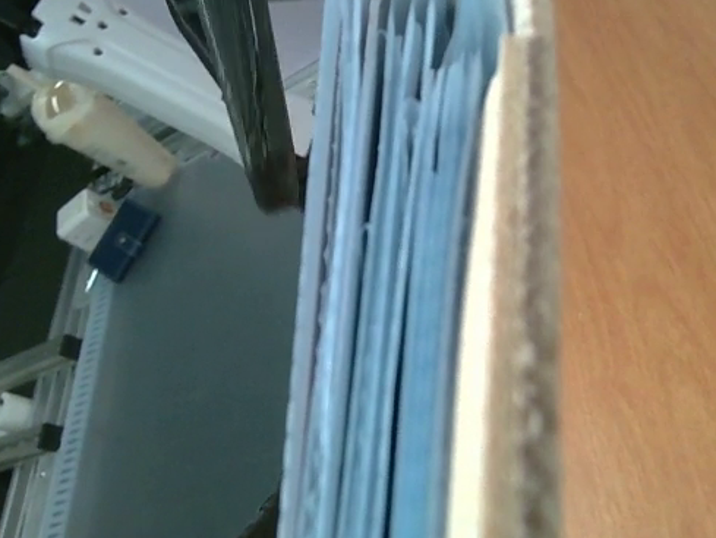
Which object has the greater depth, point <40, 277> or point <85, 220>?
Point <40, 277>.
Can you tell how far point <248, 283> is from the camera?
~25.1 in.
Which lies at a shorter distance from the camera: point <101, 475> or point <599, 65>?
Point <599, 65>.
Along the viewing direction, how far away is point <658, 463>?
~13.9 in.
